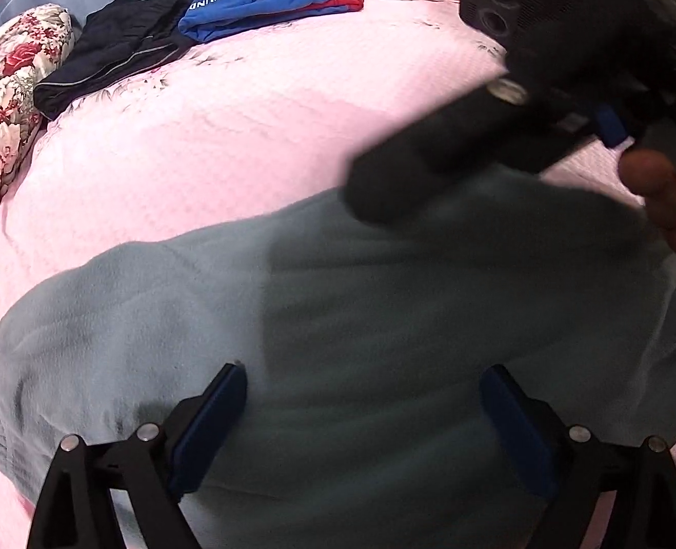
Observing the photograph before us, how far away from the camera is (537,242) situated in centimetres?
13.1

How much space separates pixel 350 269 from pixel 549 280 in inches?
3.64

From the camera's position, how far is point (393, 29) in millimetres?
260

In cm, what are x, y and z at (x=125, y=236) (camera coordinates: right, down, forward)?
(-12.3, -2.3, 15.2)

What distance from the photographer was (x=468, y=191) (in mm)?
143

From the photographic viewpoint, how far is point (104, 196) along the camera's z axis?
0.17m

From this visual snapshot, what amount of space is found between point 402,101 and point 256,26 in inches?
9.14

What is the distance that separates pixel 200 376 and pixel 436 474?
96 mm

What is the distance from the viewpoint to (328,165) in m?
0.16

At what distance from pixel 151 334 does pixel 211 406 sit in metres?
0.05

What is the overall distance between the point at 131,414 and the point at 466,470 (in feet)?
0.44

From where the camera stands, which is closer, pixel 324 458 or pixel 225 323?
pixel 324 458

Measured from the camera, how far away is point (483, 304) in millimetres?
122

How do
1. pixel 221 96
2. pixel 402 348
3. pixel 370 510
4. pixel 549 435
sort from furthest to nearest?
pixel 221 96
pixel 402 348
pixel 370 510
pixel 549 435

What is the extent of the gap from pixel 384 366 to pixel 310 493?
0.184 ft

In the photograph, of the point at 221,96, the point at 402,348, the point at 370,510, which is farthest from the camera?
the point at 221,96

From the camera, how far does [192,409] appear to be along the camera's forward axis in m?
0.08

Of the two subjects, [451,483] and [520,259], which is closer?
[451,483]

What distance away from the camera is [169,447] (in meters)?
0.07

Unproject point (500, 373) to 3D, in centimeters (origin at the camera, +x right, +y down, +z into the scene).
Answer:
(5.7, 3.5, 9.7)

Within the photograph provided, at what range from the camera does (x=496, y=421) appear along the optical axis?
0.09 meters

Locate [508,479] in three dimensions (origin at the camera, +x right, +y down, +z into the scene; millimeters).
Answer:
(62, 76, 86)

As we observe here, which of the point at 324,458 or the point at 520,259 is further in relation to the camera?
the point at 520,259
